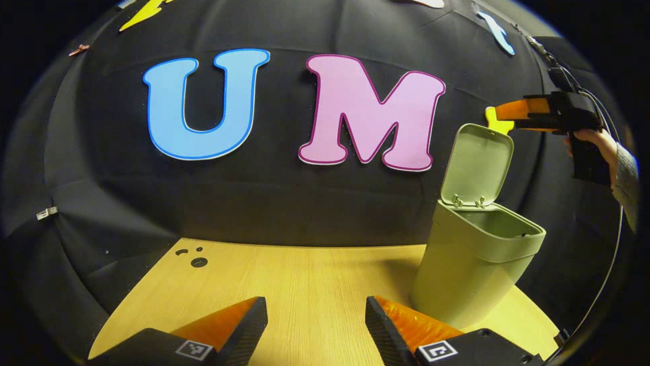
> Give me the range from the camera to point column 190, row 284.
About 394 mm
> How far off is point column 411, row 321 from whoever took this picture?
About 90 mm
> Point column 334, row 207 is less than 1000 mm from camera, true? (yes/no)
Yes
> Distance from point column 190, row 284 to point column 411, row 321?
About 524 mm
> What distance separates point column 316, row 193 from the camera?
About 539 mm
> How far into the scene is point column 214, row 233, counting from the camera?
About 562 mm
